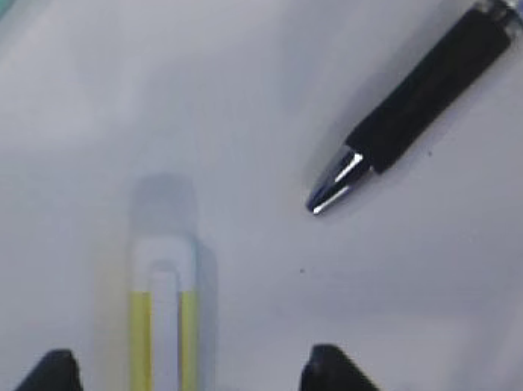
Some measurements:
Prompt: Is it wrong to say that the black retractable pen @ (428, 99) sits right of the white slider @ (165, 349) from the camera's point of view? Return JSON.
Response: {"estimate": "no"}

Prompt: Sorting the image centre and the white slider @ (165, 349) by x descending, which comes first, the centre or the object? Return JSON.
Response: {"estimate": "the centre"}

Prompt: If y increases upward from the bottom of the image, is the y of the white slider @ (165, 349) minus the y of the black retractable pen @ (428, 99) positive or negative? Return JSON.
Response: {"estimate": "negative"}

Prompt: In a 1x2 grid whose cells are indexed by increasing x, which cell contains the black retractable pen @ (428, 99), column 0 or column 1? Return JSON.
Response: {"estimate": "column 1"}

